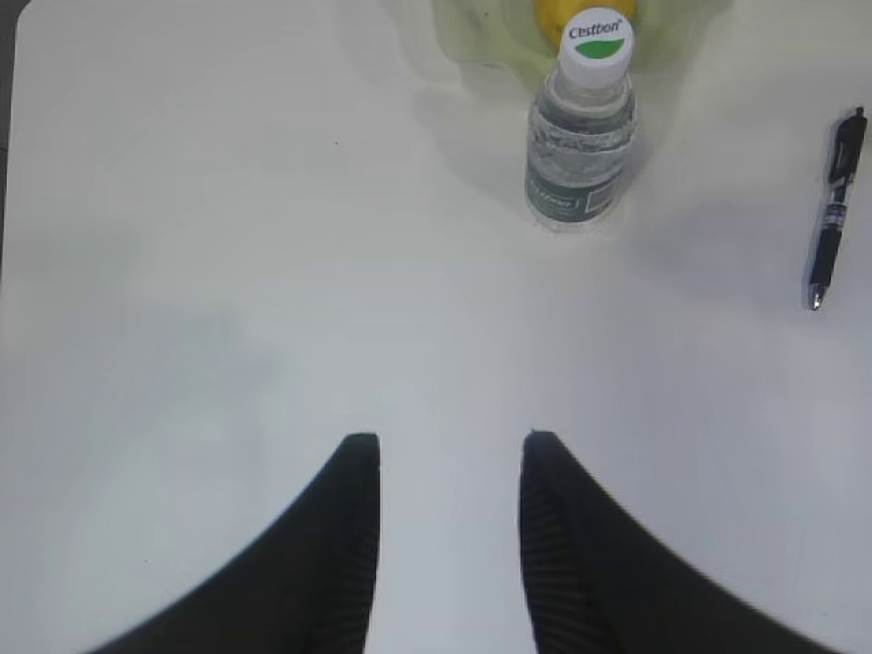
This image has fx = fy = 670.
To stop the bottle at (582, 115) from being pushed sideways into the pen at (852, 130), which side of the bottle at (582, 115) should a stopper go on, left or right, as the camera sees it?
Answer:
Right
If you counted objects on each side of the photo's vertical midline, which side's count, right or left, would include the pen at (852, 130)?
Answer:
Right
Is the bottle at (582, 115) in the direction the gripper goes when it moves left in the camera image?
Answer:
No
